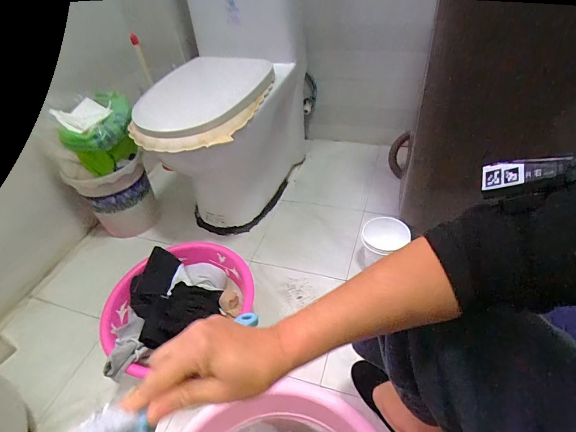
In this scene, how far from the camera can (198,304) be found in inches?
30.32

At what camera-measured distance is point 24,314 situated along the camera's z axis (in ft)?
3.149

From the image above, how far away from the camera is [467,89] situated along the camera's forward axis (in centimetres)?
65.2

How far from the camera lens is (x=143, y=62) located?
119.2cm

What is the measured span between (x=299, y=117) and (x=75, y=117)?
0.752m

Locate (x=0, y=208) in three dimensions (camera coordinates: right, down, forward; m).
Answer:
(-0.825, -0.020, 0.979)

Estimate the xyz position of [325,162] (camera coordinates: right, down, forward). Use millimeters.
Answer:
(155, -224, 1422)

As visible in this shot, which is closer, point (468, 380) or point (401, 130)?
point (468, 380)

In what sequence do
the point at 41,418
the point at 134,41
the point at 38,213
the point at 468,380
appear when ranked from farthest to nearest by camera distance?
the point at 134,41, the point at 38,213, the point at 41,418, the point at 468,380

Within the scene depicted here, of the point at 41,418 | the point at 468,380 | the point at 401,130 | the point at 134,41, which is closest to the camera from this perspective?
the point at 468,380

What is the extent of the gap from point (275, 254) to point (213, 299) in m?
0.285

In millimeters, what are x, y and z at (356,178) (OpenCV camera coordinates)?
(275, -151, 1361)

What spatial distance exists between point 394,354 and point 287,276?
59.4cm

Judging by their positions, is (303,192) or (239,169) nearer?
(239,169)

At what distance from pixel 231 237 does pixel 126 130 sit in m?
0.437

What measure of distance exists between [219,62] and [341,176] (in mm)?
625

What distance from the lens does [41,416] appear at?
0.780 meters

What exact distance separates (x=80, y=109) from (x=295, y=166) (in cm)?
74.7

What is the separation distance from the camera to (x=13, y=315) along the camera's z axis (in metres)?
0.956

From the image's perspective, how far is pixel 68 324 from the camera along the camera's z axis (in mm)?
958

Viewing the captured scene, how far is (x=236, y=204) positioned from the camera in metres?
1.110

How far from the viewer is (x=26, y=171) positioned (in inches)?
38.46

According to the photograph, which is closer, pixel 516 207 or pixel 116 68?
pixel 516 207
